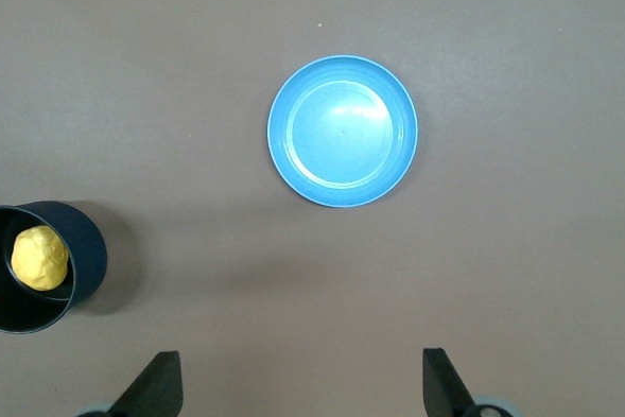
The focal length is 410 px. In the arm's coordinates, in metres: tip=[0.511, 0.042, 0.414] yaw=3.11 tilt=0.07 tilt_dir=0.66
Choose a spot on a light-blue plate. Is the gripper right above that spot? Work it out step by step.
Light-blue plate: at (342, 122)
Where the gripper would land: (334, 203)
Gap right in the image: about 0.012 m
Gap up in the image: about 0.108 m
Image right, in the arm's axes = (cos(yaw), sin(yaw)) = (cos(3.11), sin(3.11)) = (-1.000, 0.032)
Image up, in the arm's axes = (-sin(yaw), cos(yaw)) = (-0.032, -1.000)
Move = gap right * image right + gap up * image up = 0.012 * (-1.000, 0.032) + 0.108 * (-0.032, -1.000) = (-0.015, -0.108) m
Target = tip + move = (0.511, 0.042) + (-0.015, -0.108) = (0.496, -0.066) m
Distance to move = sqrt((-0.015)^2 + (-0.108)^2) = 0.109 m
Lined up (within 0.02 m)? 0.109 >= 0.02, so no
